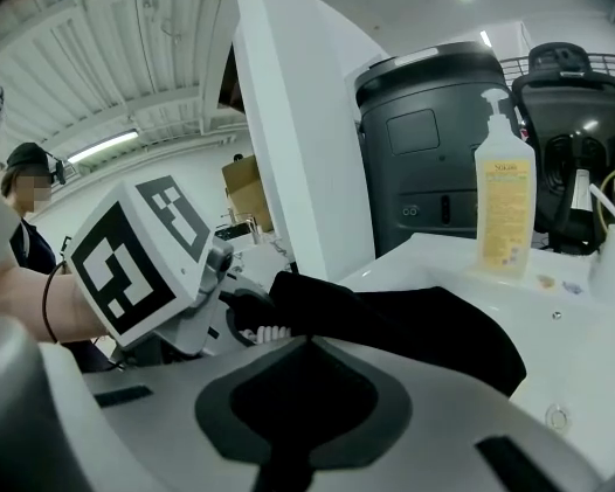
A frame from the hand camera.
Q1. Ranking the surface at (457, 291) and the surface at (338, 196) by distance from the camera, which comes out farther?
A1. The surface at (338, 196) is more distant.

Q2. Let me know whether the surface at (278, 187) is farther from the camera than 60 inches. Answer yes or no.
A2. no

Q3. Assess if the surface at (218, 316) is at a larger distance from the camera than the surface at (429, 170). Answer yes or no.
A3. no

